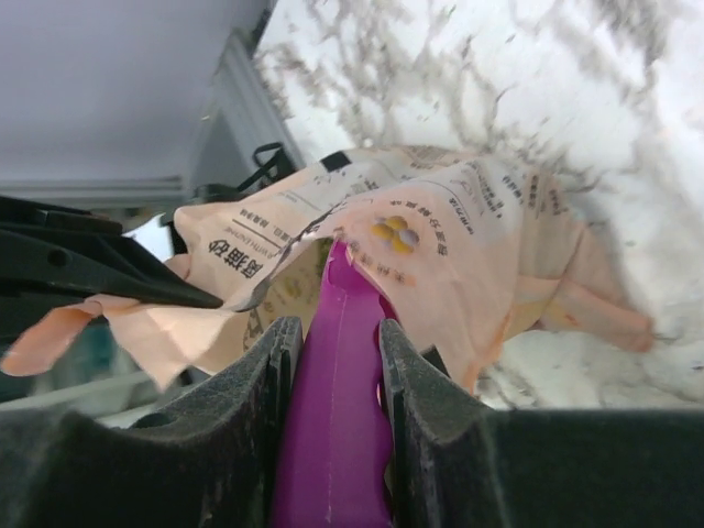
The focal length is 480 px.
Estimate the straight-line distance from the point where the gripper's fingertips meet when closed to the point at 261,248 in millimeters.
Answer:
142

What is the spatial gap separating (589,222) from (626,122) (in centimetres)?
6.3

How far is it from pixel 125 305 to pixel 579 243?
249 millimetres

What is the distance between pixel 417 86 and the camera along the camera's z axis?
1.305ft

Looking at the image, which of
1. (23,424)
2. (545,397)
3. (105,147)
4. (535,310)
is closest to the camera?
(23,424)

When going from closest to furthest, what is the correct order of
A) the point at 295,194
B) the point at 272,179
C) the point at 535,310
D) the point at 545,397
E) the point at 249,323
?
the point at 249,323 → the point at 535,310 → the point at 295,194 → the point at 545,397 → the point at 272,179

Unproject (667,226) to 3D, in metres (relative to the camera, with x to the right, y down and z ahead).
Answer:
(0.180, -0.022, 0.269)

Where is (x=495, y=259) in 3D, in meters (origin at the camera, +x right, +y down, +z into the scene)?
(0.069, -0.002, 0.227)

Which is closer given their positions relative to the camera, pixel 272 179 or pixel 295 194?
pixel 295 194

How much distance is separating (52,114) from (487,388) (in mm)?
611

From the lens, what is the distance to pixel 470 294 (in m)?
0.207

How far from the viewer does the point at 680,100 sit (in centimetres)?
25.7

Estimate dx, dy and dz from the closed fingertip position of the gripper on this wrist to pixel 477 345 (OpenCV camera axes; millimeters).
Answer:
(58, 16, 56)

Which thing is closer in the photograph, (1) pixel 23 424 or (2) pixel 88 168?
(1) pixel 23 424

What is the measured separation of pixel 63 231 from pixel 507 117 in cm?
28.9

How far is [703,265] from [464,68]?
0.692 feet

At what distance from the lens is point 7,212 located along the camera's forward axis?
9.37 inches

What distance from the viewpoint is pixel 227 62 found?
640mm

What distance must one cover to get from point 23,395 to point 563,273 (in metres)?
2.084

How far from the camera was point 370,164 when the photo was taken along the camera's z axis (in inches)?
12.09

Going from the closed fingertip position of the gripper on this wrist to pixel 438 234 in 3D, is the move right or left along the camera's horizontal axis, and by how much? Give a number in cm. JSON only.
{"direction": "right", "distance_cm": 4.1}

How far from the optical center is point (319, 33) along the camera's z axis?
0.488m

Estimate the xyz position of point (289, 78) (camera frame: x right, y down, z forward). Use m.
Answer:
(-0.070, -0.209, 0.538)

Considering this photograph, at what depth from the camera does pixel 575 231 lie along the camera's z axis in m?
0.277

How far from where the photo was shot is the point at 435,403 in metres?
0.080

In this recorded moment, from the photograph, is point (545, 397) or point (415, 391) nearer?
point (415, 391)

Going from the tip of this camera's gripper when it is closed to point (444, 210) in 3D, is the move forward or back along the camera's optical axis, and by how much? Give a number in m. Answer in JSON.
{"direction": "forward", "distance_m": 0.066}
